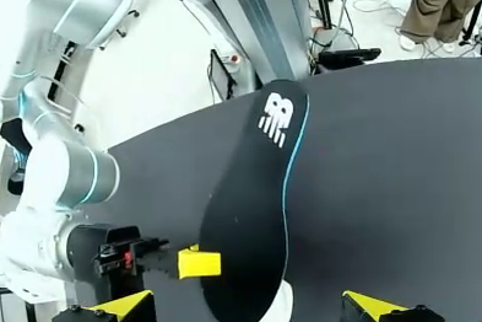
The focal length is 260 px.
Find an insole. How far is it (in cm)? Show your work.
Position in the image: (252, 203)
Edges: (210, 198), (285, 208)
Span in the image = √((285 - 210)² + (208 - 198)²) = 76 px
True span ≈ 7.4 cm
Depth = focal length × true span / span in the image = 260 × 7.4 / 76 = 25.3 cm
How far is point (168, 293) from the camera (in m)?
0.602
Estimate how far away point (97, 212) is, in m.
0.757
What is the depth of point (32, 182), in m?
0.292
